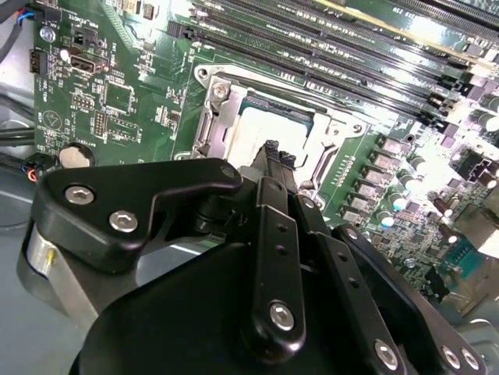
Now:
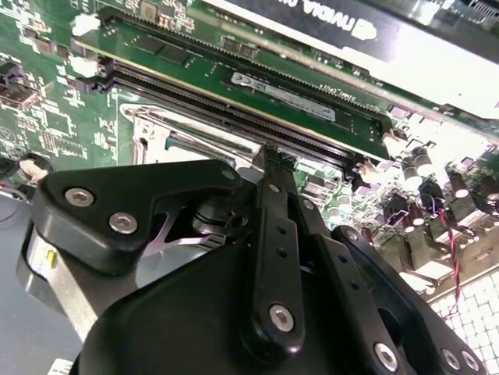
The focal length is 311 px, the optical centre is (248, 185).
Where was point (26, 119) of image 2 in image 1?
[83, 97]
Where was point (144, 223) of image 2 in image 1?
on the gripper
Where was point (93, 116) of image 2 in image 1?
[162, 84]
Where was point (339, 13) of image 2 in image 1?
out of view
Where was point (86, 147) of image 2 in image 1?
[143, 126]
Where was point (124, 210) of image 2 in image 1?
on the gripper
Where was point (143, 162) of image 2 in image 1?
[209, 135]
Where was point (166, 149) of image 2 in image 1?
[239, 114]
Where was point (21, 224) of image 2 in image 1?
hidden
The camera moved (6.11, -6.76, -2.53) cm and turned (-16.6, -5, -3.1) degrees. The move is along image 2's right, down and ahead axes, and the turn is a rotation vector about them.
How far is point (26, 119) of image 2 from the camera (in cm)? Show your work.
Match in image 1: (83, 97)
Lens distortion: small
With the camera's turn undone = (83, 97) rotated by (16.6, 5, 3.1) degrees = (104, -15)
Disparity in y = -15 - 119 = -134 px
Pixels from centre = -15 - 185 = -200 px
Depth = (focal length * move down - pixels from centre * move ahead) / disparity = (311 * (-6.76) - (-200) * (-2.53)) / (-134) = (-2102.36 - 506) / (-134) = -2608.36 / (-134) = 19.5 cm
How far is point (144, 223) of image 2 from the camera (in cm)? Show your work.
Match in image 1: it moves with the camera, so can't triangulate
Depth by eye: about 7.4 cm
